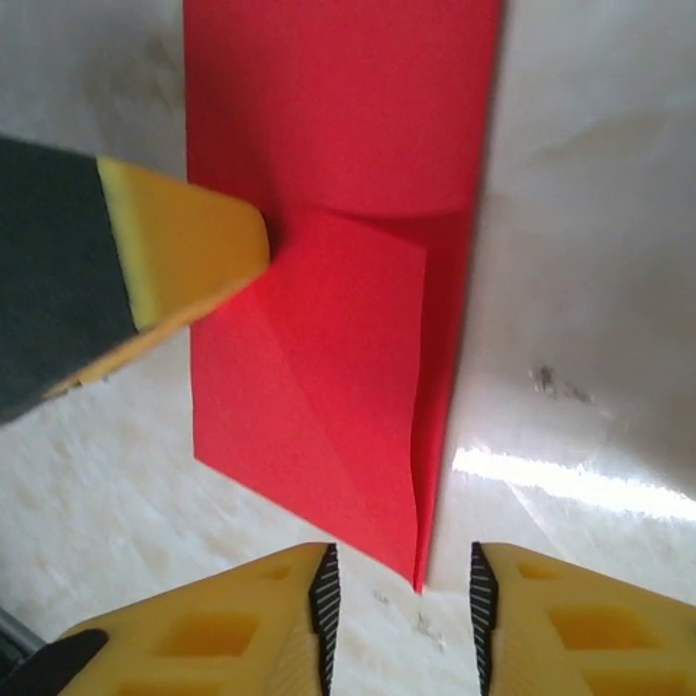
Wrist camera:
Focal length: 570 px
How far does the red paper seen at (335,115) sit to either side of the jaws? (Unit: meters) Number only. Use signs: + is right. -0.016
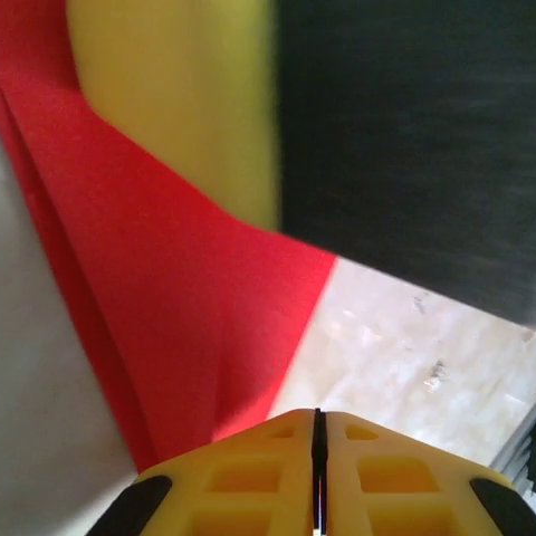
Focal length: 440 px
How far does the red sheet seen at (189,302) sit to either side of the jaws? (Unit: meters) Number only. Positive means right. -0.027
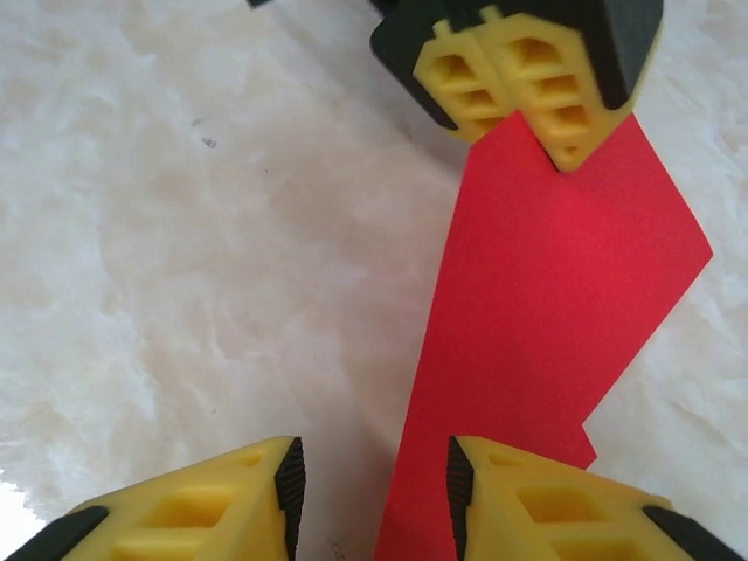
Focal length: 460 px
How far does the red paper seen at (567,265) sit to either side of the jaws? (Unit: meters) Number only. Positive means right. 0.057
